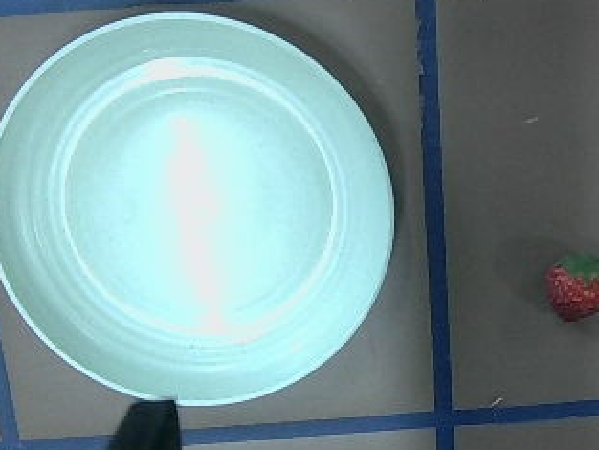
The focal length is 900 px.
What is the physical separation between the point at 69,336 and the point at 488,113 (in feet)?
0.786

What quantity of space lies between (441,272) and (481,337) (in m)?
0.044

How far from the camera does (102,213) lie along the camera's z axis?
1.516ft

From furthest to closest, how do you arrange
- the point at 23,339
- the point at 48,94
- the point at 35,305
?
the point at 23,339
the point at 35,305
the point at 48,94

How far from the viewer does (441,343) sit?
481 millimetres

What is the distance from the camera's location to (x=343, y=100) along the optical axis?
422 mm

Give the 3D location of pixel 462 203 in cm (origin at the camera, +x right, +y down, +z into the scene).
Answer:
(8.4, -1.1, 45.7)

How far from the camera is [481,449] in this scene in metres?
0.498

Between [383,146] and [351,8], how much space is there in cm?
7.0

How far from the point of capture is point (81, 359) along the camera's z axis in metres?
0.467

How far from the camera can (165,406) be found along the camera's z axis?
0.143 meters

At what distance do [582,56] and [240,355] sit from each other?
23.2cm

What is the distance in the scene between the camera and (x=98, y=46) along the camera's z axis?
42.4 centimetres

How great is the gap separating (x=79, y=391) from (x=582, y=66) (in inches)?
12.45

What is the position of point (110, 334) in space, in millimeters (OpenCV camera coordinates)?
(-97, 56, 474)

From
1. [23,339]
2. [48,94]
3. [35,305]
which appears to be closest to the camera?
[48,94]

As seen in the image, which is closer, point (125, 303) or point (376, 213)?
point (376, 213)

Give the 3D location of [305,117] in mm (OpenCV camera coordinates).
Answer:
(3, -52, 438)

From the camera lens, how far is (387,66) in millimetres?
438

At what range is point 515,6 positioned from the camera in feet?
1.396

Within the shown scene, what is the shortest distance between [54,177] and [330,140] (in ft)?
0.450

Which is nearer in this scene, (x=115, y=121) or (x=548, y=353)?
(x=115, y=121)
